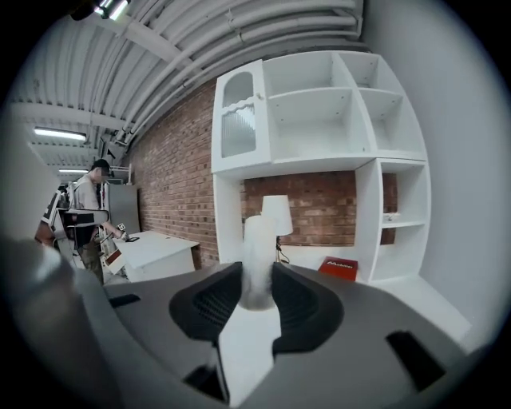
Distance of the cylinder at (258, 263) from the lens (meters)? 0.100
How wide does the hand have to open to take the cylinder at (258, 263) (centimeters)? 2.8
